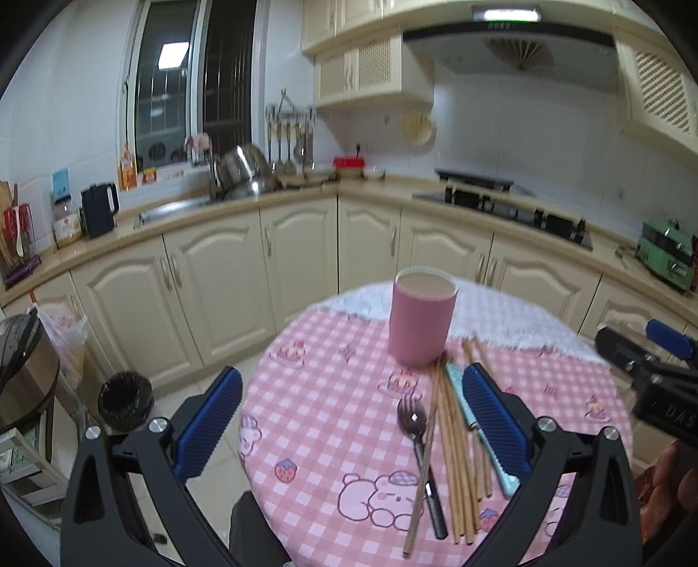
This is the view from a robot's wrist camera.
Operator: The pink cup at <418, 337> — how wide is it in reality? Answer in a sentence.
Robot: My estimate is 7.7 cm.
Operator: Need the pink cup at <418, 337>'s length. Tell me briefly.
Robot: 13.6 cm end to end.
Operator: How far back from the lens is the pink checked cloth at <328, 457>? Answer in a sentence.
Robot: That's 23.0 cm.
